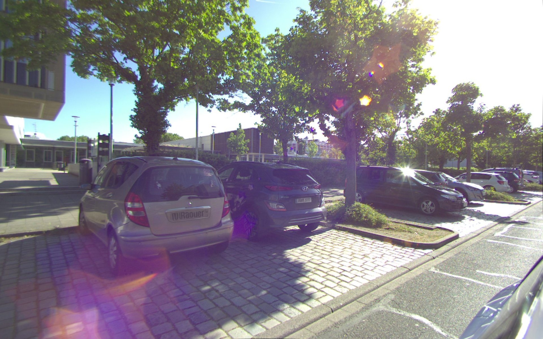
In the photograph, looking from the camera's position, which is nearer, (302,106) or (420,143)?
(302,106)

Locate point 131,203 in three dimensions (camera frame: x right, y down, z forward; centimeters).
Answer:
(-178, 47, 367)

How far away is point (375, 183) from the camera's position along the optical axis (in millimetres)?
10753

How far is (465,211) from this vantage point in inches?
399

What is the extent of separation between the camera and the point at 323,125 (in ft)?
78.1

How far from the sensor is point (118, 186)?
13.2ft

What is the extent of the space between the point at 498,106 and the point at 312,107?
12584mm

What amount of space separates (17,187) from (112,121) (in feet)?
14.6

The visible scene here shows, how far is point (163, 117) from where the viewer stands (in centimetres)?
1255

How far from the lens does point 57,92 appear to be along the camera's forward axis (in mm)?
17255

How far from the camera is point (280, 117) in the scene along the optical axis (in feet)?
57.4

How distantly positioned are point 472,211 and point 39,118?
3041cm

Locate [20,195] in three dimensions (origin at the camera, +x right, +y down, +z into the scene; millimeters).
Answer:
(-8727, 998, 9898)

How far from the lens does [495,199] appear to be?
1383 centimetres

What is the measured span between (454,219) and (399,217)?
1.55 m

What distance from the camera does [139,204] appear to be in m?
3.39

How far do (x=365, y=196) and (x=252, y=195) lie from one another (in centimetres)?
701

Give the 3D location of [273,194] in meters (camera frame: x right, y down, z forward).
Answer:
(0.12, 0.52, 5.29)

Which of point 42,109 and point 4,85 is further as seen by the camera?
point 42,109

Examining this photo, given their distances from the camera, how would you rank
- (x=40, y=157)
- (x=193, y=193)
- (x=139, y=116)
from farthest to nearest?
(x=40, y=157) > (x=139, y=116) > (x=193, y=193)

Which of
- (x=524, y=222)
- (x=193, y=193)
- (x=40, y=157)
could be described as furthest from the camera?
(x=40, y=157)

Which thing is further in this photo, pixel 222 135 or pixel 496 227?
pixel 222 135

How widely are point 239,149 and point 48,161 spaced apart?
29.6m
